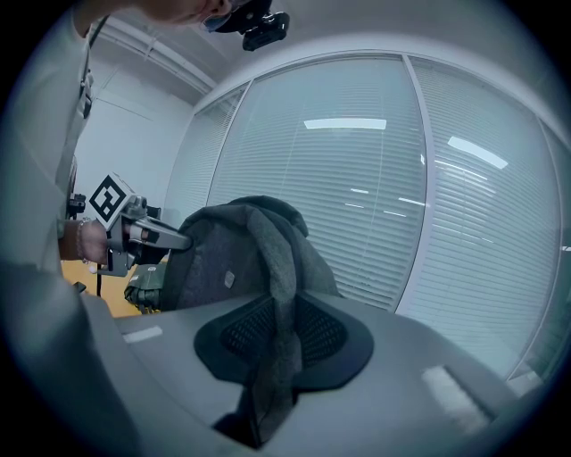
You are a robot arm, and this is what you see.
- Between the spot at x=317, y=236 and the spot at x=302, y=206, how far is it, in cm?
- about 13.0 cm
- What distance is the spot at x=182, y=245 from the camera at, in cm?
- about 16.8 cm
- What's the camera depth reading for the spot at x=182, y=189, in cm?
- about 103.9 cm
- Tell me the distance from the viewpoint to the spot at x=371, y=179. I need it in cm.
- about 39.6 cm
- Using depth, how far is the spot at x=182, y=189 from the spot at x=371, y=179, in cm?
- about 141.4 cm
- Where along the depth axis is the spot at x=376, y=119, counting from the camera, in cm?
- about 38.5 cm
